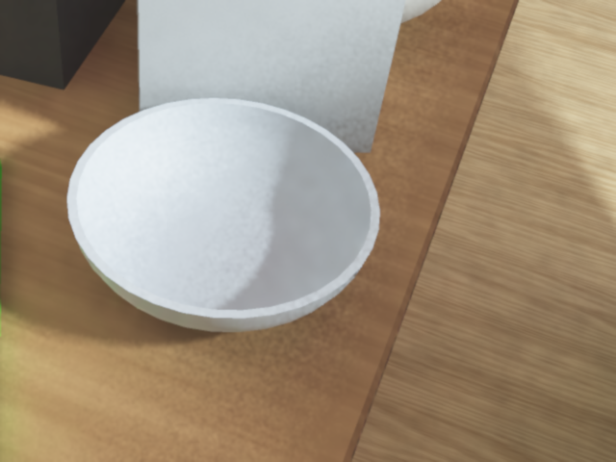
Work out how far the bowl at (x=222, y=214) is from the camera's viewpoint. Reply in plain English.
13.3 in, roughly.

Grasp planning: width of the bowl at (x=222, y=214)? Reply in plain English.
Best guess: 4.1 in.

